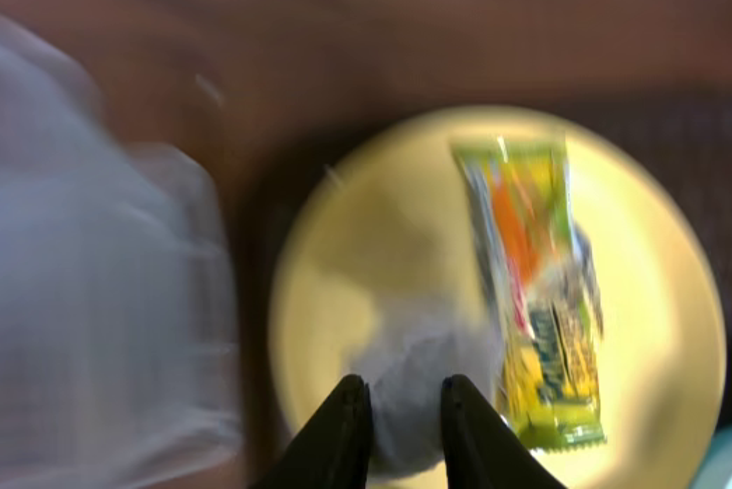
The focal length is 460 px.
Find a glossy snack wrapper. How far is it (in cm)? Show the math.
Location: (539, 283)
Edges: (511, 139), (564, 449)
Size in pixels = √((564 − 511)² + (449 − 139)²) = 314 px
True size ≈ 13.3 cm
Distance from the camera = focal length × true size / size in pixels = 460 × 13.3 / 314 = 19.5 cm
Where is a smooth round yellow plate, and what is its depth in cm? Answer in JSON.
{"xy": [379, 241], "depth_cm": 20.7}
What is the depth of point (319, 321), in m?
0.191
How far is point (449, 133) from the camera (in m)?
0.208
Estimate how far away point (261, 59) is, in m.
0.235
